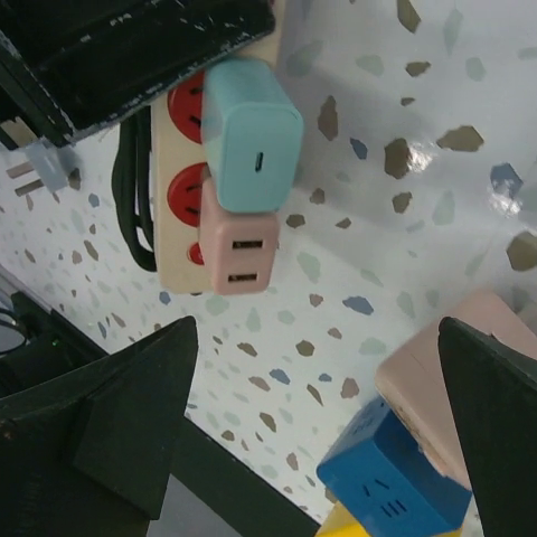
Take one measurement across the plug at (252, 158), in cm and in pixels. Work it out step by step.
Physical span ≈ 5.6 cm
Endpoints: (252, 59), (252, 212)
Span in pixels = 212 - 59 = 153 px
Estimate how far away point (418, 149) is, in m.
0.200
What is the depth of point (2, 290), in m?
0.554
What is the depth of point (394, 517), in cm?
22.3
